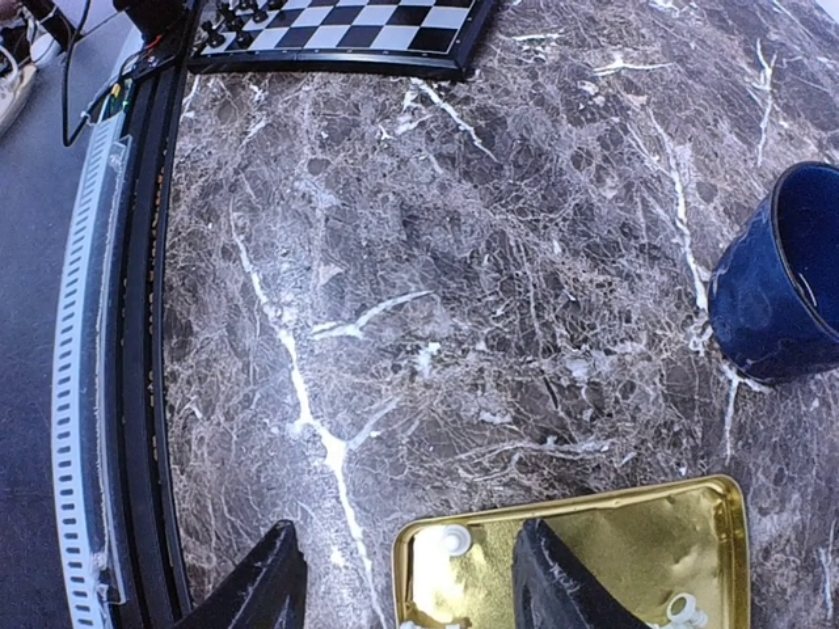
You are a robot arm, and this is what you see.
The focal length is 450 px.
> What is the remaining forward travel for the fingers to reach the gold tray at pixel (660, 543)?
[a] 2.3 cm
[b] 10.8 cm
[c] 1.1 cm
[d] 5.0 cm
d
> How far should you strafe to line up with the gold tray at pixel (660, 543)?
[a] 12.3 cm right
[b] 12.3 cm left
a
> How far away along the pointing direction is the dark blue mug at pixel (774, 294) from the gripper fingertips?
[a] 6.8 cm
[b] 4.2 cm
a
> How far forward must the end effector still travel before its fingertips draw level with the chessboard at pixel (421, 38)?
[a] 108.0 cm
[b] 70.5 cm
[c] 46.0 cm
[d] 30.0 cm
d
> What lateral offset separates the dark blue mug at pixel (774, 294) from the gripper's fingertips?
[a] 14.6 cm left
[b] 14.6 cm right
b
> Compute the x-y correction (tool frame, no approach) needed to point the gripper at the chessboard at pixel (421, 38).
[a] 0.9 cm right and 14.9 cm down
[b] 0.9 cm right and 14.9 cm up
b
